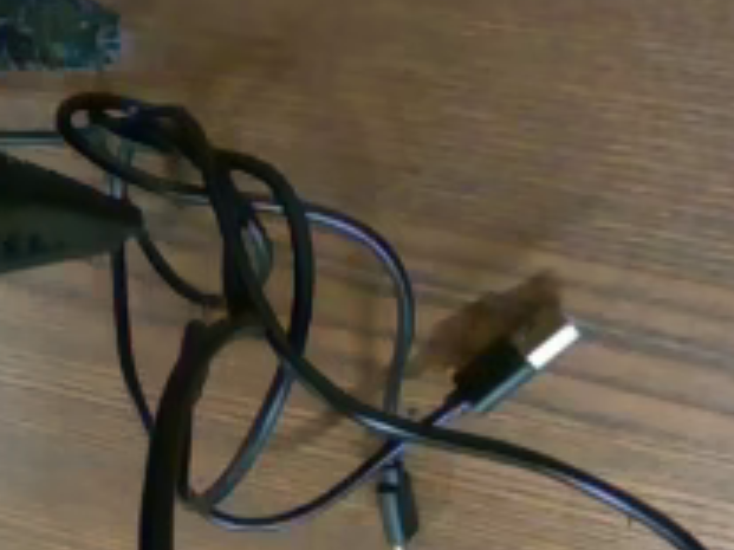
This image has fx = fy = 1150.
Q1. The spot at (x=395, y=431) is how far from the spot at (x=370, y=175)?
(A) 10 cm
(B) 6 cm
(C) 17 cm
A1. B

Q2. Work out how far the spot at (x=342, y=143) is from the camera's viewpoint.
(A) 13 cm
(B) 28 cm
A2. B

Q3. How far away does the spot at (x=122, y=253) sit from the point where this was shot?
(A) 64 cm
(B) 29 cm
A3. B

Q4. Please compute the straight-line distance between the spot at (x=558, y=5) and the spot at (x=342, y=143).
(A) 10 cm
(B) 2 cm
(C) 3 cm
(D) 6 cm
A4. D

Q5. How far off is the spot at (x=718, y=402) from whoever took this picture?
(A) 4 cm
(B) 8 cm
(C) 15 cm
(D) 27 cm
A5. D

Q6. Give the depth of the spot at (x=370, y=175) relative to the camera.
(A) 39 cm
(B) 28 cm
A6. B

